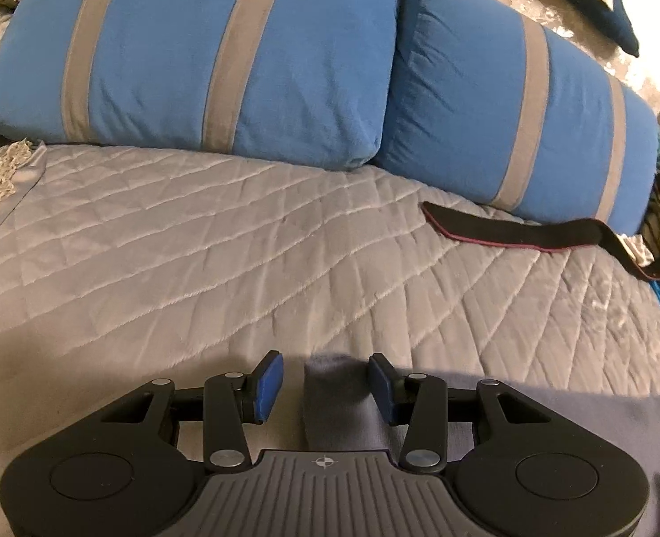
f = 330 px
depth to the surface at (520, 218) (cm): 45
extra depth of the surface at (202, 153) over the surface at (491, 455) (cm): 31
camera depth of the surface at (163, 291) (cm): 21
